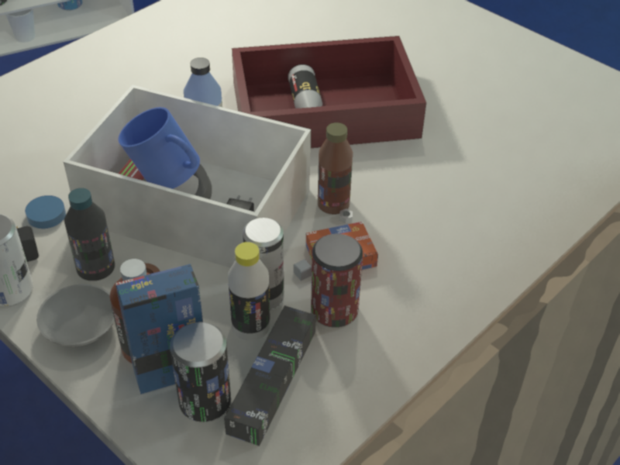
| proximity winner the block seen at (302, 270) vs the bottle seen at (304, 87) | the block |
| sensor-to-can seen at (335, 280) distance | 1.2 m |
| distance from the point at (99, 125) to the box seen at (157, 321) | 0.4 m |
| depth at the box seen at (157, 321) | 1.1 m |
